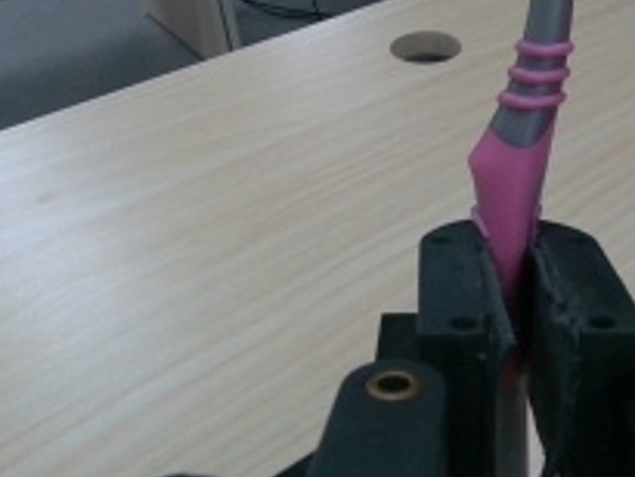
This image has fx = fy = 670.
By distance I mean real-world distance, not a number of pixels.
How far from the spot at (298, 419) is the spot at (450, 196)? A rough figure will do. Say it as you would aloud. Fourteen centimetres
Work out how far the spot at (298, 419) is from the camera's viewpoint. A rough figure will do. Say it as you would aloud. Twenty-four centimetres
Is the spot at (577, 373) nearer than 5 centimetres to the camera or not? No
